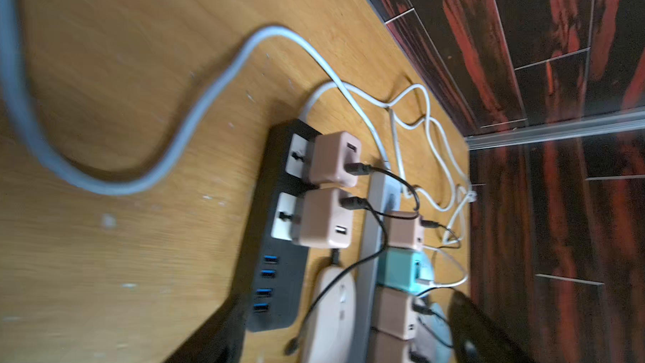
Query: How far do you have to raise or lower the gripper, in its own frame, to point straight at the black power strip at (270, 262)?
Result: Go 57 mm down.
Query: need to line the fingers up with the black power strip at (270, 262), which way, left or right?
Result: That's left.
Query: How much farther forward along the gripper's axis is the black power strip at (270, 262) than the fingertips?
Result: Roughly 73 mm ahead of the tips.
